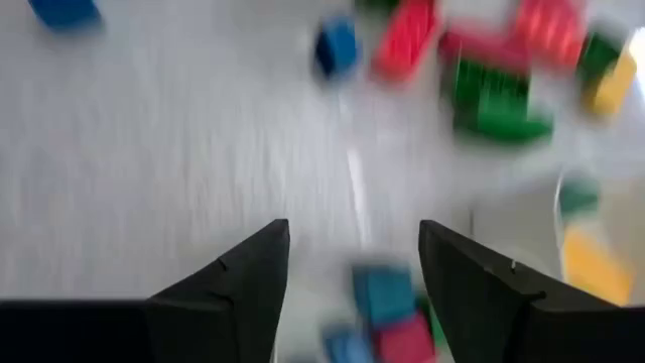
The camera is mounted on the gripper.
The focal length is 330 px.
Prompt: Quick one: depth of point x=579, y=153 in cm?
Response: Estimated at 28.5 centimetres.

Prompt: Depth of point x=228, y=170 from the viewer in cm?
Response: That's 22.6 centimetres.

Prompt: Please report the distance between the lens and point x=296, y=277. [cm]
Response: I'd say 22.0 centimetres.

